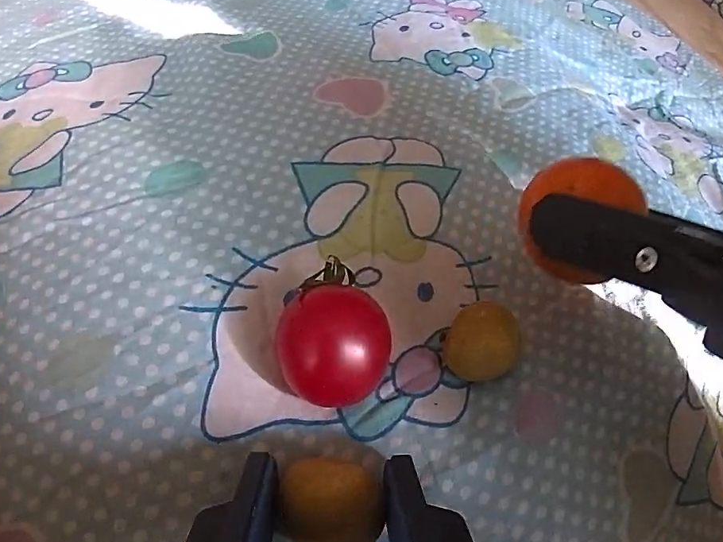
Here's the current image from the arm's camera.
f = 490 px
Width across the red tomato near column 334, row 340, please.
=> roughly 3.0 cm
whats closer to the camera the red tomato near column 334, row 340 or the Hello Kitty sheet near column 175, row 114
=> the red tomato
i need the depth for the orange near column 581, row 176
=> roughly 12.6 cm
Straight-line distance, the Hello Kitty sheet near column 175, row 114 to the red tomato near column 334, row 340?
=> roughly 12.6 cm
